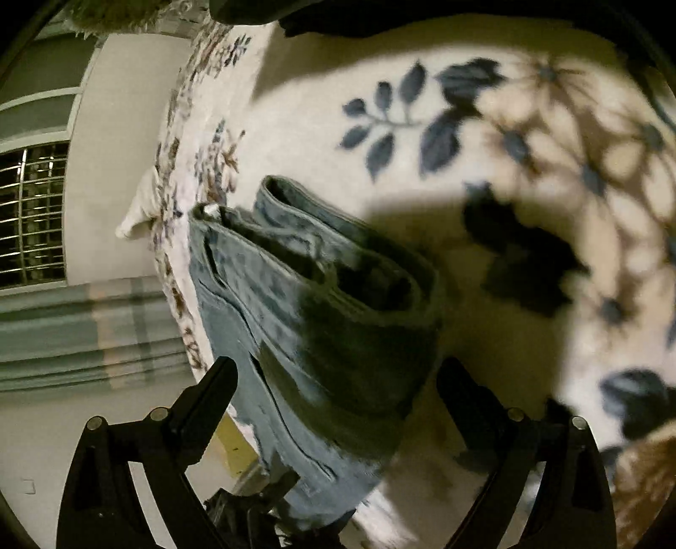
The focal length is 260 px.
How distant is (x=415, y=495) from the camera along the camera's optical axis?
0.134 meters

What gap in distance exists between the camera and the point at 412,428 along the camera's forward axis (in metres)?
0.133

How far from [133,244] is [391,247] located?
159.6cm

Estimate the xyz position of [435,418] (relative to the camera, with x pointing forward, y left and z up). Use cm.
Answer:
(12.1, -5.2, -7.0)

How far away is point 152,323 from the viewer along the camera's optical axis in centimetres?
122.8

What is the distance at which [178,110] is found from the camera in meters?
0.533

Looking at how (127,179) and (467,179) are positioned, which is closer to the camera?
(467,179)

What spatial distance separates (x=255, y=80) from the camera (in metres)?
0.203

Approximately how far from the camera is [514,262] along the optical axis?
0.083m

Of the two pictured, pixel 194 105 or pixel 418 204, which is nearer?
pixel 418 204

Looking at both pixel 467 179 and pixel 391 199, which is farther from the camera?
pixel 391 199

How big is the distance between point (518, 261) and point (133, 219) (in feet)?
3.244

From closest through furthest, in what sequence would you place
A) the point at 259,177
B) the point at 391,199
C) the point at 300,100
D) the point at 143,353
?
the point at 391,199, the point at 300,100, the point at 259,177, the point at 143,353

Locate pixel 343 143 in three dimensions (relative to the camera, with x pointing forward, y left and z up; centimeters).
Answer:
(13.5, -0.3, 8.4)

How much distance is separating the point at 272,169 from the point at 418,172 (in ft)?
0.430

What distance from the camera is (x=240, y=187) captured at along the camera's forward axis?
0.235m

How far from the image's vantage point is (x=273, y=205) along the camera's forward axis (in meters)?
0.159

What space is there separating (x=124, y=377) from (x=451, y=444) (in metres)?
1.774

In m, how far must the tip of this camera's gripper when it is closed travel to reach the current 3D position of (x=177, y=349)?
1.673

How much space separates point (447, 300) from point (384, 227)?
0.047m

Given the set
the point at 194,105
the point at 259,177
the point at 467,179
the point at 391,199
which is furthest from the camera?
the point at 194,105

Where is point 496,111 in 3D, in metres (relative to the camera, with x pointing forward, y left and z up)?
(0.073, -0.065, 0.072)

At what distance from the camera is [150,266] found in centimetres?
125.9

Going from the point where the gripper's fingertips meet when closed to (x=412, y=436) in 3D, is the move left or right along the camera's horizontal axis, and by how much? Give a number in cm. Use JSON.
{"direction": "right", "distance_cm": 4.3}

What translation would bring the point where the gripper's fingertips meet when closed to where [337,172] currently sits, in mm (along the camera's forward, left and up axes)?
(12, 2, 104)

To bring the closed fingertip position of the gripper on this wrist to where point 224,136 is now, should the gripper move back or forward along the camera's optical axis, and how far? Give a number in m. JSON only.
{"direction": "forward", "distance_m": 0.135}

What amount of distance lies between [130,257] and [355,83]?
1.590 metres
